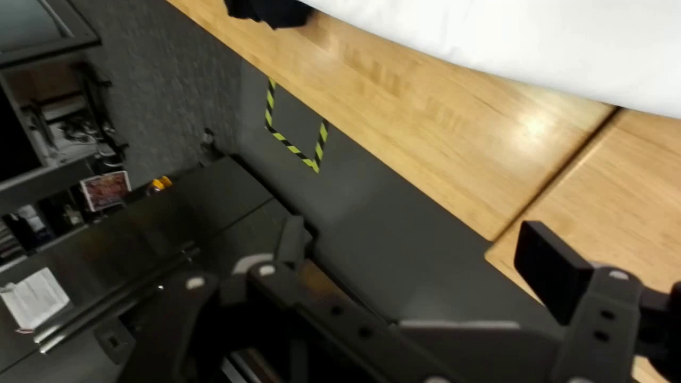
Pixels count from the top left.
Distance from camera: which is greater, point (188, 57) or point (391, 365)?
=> It would be point (188, 57).
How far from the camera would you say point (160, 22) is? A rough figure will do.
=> Its depth is about 2.5 m.
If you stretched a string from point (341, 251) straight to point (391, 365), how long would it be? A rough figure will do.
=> ~2.3 m
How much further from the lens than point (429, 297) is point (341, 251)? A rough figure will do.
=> About 0.3 m.
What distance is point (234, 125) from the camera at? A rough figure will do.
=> Roughly 2.5 m from the viewpoint.
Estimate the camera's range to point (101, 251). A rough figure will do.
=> Estimated at 1.9 m.
